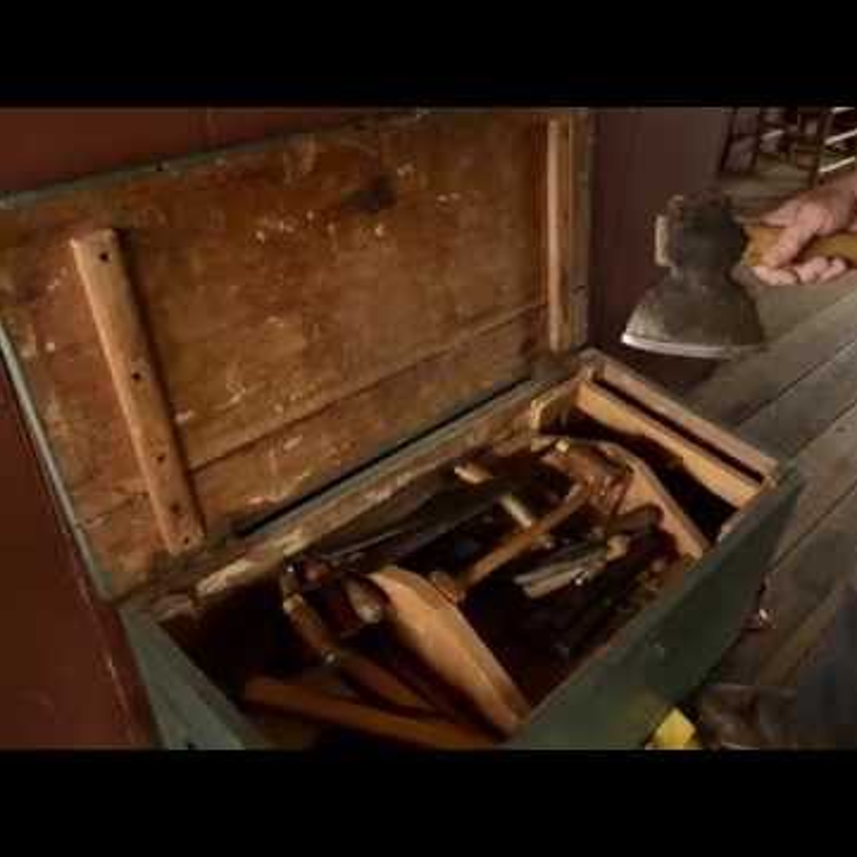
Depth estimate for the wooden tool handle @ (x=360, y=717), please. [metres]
That's 1.151 metres.
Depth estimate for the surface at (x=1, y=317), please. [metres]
That's 0.907 metres.
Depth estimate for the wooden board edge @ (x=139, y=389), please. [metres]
That's 1.018 metres.
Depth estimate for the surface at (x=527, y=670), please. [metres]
That's 1.411 metres.
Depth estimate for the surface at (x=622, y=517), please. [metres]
That's 1.508 metres.
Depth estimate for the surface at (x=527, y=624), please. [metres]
That's 1.413 metres.
